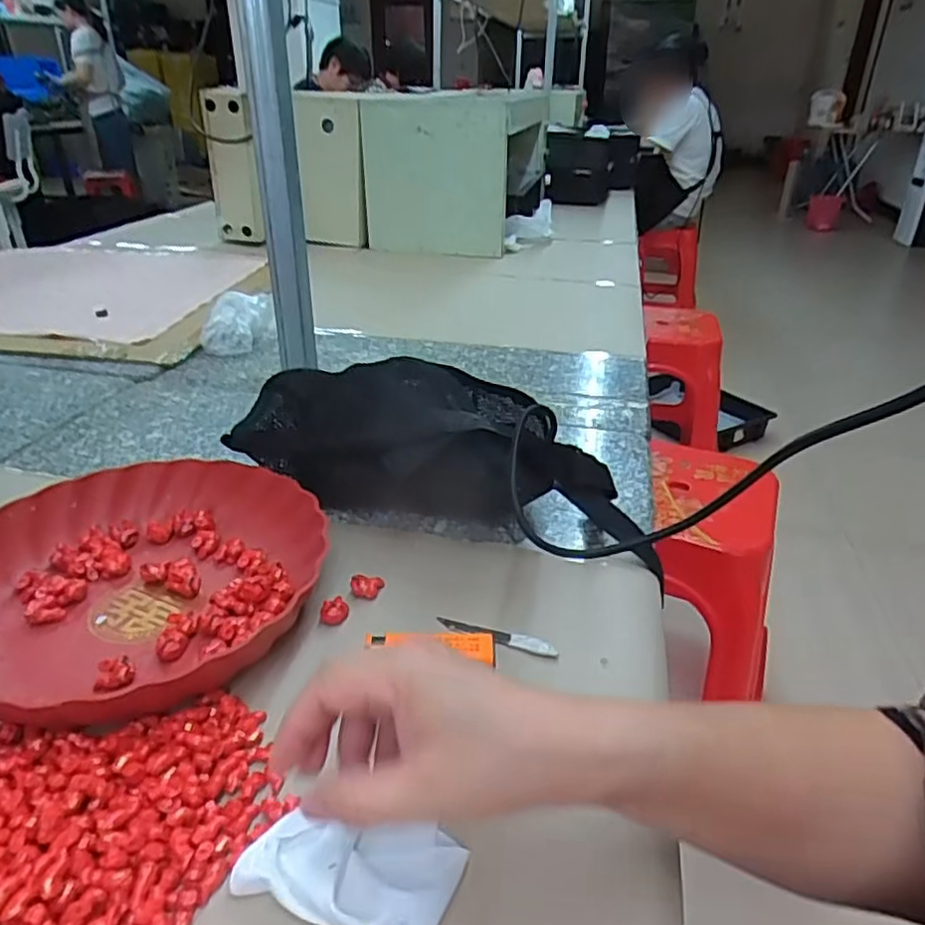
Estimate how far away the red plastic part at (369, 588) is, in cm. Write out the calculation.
Edges: (350, 587), (384, 587)
True size: about 2.5 cm
Size in the image = 384 - 350 = 34 px
Focal length: about 670 px
Distance = focal length * true size / size in the image = 670 * 2.5 / 34 = 49.3 cm
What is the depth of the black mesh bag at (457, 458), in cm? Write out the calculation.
Edges: (219, 439), (611, 478)
True size: about 31.6 cm
Size in the image = sqrt((611 - 219)^2 + (478 - 439)^2) = 394 px
Distance = focal length * true size / size in the image = 670 * 31.6 / 394 = 53.7 cm
